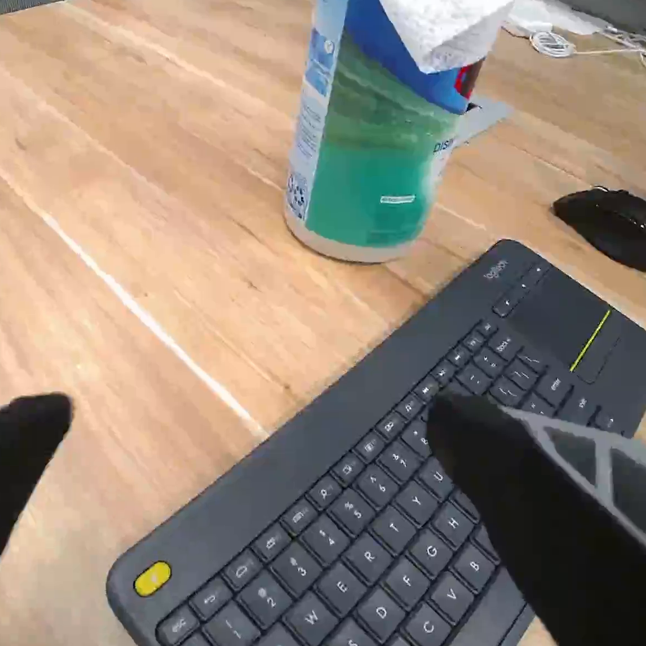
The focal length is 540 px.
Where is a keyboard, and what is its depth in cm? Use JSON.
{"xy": [329, 611], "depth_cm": 20.0}
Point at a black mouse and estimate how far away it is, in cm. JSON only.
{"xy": [624, 226], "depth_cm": 40.9}
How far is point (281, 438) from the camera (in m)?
0.25
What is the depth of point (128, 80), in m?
0.58
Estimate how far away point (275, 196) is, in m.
0.44
